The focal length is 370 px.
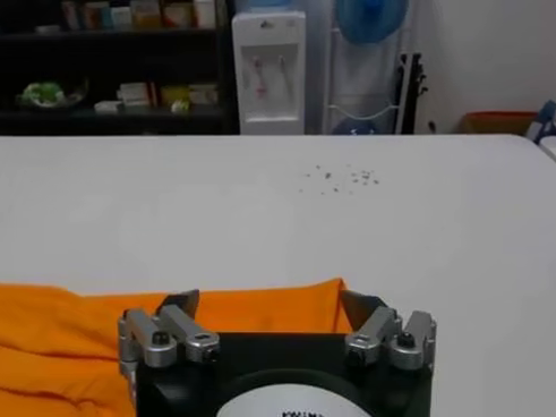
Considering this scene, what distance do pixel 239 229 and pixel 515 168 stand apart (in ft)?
1.368

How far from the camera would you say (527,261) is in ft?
1.317

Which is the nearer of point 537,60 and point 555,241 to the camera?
point 555,241

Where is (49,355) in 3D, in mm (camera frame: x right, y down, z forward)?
(-203, 130, 312)

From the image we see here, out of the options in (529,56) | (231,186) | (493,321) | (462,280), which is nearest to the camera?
(493,321)

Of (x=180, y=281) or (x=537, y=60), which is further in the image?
(x=537, y=60)

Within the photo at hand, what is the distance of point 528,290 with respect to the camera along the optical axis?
369 mm

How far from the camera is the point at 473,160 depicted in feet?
1.928

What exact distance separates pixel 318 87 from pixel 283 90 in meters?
0.393

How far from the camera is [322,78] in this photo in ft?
6.325

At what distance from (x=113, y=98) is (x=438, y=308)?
211.9 centimetres

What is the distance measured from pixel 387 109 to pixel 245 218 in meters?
1.421

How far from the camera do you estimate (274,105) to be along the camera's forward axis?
167.3 cm

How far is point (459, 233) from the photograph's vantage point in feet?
1.448

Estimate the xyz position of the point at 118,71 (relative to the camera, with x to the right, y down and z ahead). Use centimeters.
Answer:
(-86.9, -74.1, 195.3)

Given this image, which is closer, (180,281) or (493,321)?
(493,321)

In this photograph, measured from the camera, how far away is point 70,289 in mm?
376

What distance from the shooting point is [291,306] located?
13.93 inches

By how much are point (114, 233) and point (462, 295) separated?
39.6 cm

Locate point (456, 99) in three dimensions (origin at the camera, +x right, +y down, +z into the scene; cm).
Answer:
(91.1, -55.9, 195.5)

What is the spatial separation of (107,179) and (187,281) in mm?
288

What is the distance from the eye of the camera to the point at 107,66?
76.41 inches

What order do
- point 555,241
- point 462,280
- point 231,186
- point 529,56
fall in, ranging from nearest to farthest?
point 462,280 < point 555,241 < point 231,186 < point 529,56
